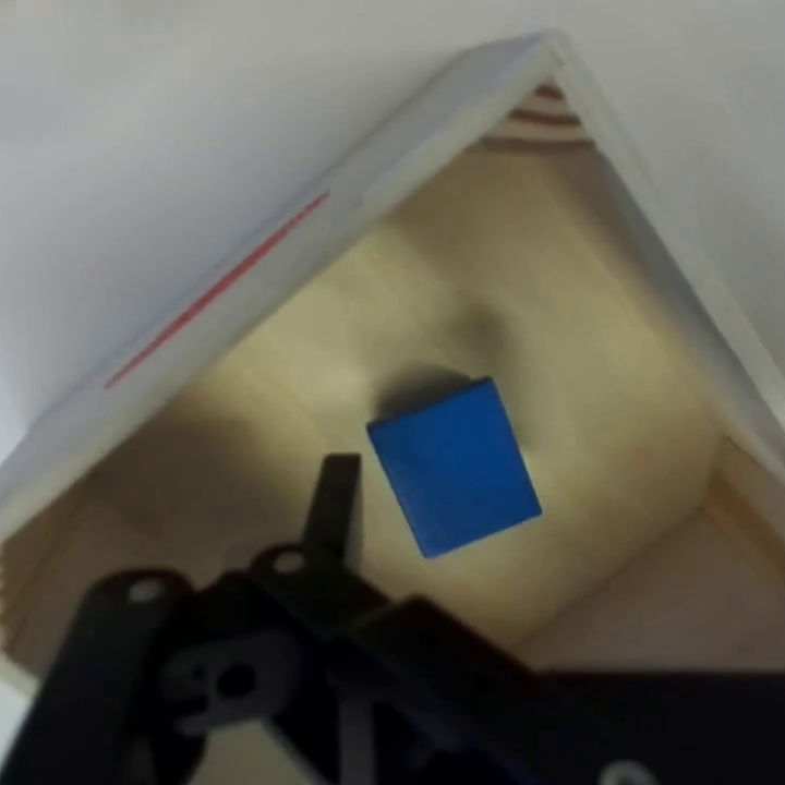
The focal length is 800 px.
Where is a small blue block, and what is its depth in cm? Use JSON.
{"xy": [444, 445], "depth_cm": 17.8}
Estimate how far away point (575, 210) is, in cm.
17.6
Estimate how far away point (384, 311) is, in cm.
18.2
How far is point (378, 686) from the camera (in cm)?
9.0
